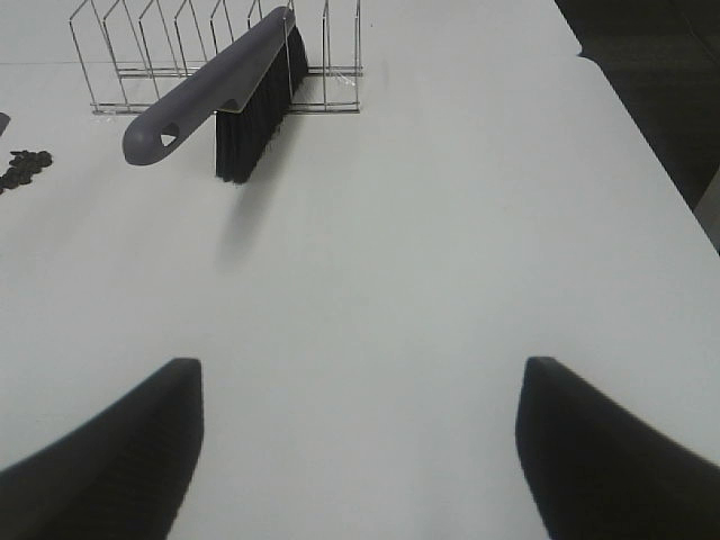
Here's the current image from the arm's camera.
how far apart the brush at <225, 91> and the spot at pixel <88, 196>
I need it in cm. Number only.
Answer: 17.9
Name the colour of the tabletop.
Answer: The tabletop is white.
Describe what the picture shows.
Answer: A grey brush with dark bristles leans on a wire rack on a white table, with a small dark object at the left edge and two dark gripper fingers at the bottom.
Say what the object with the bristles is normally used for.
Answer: Sweeping up dust and debris.
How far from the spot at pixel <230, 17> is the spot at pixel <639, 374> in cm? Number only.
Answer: 69.1
